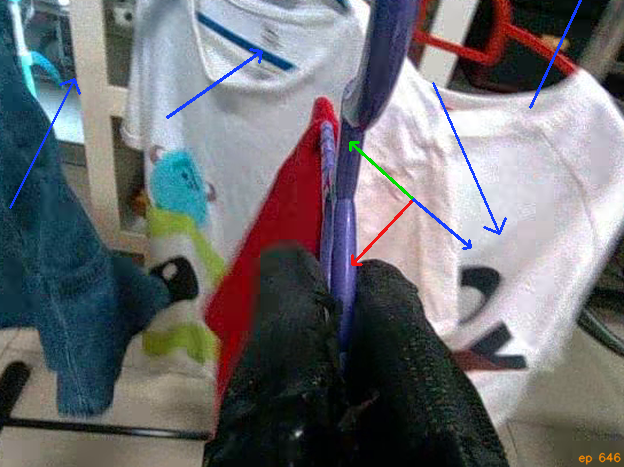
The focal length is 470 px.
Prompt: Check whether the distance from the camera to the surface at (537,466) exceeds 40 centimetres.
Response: Yes

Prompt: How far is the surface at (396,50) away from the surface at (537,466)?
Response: About 105.0 centimetres, straight-line.

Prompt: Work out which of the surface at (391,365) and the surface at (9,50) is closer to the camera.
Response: The surface at (391,365), by the look of it.

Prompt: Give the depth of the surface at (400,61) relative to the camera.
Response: I'd say 6.6 centimetres.

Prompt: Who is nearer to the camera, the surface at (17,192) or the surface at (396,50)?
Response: It's the surface at (396,50).

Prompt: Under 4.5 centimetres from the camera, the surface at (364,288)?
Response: No

